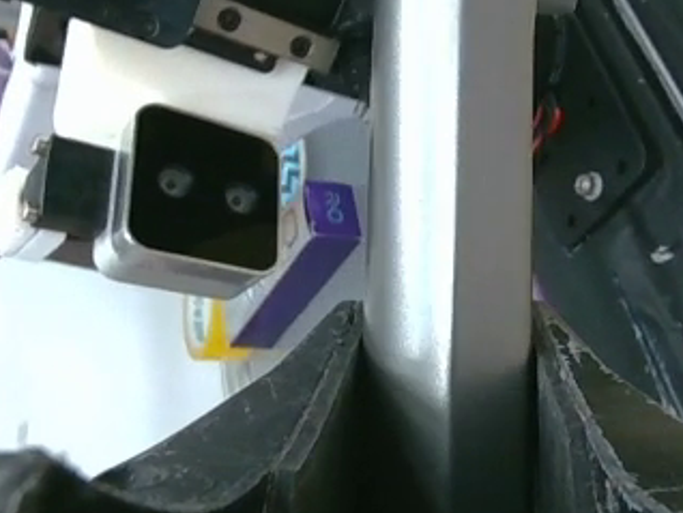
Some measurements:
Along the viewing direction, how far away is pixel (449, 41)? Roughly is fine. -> From where the picture was taken, pixel (449, 41) is about 0.10 metres away.
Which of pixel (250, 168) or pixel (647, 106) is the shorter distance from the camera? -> Comparing pixel (250, 168) with pixel (647, 106), the nearer to the camera is pixel (250, 168).
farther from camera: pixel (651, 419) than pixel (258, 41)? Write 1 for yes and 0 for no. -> 0
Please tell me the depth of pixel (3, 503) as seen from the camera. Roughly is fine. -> Pixel (3, 503) sits 0.04 metres from the camera.
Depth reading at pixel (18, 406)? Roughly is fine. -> The distance from the camera to pixel (18, 406) is 2.39 metres.
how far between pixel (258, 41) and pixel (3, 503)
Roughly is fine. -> From pixel (258, 41) to pixel (3, 503) it is 0.18 metres.
